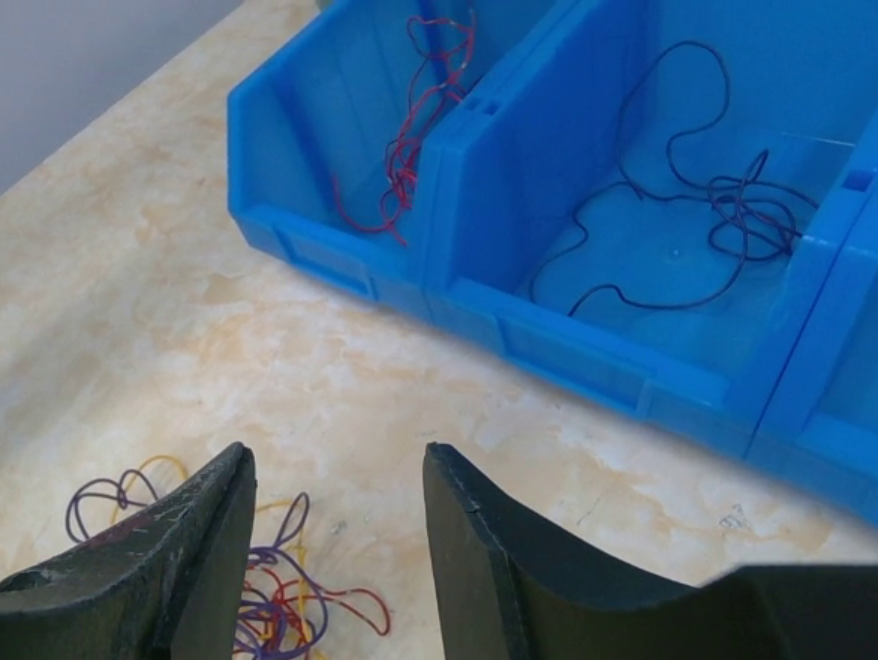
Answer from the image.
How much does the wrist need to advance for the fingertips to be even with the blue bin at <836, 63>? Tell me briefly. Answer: I'd say 25.0 centimetres.
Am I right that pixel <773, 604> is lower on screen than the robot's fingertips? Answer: Yes.
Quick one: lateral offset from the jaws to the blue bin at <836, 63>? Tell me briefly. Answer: For the blue bin at <836, 63>: 25.1 centimetres right.
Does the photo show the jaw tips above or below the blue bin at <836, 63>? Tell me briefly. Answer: In the photo, the jaw tips are below the blue bin at <836, 63>.
